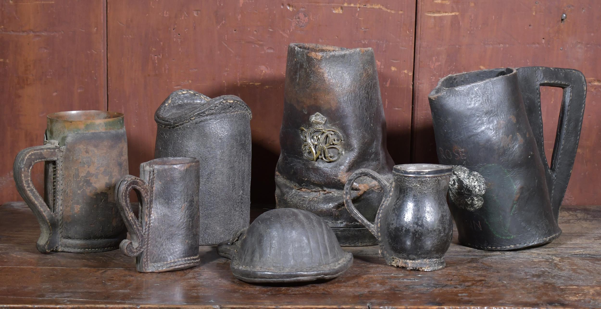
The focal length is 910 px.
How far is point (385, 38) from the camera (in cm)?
154.9
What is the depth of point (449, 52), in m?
1.554
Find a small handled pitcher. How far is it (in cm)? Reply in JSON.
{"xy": [410, 215], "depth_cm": 119.6}
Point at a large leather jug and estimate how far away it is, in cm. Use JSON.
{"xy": [506, 153], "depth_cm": 126.5}
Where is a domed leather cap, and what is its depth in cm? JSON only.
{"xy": [285, 249], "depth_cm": 115.2}
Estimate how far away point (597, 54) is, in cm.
155.8
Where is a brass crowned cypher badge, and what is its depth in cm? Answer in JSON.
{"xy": [320, 140], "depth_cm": 132.8}
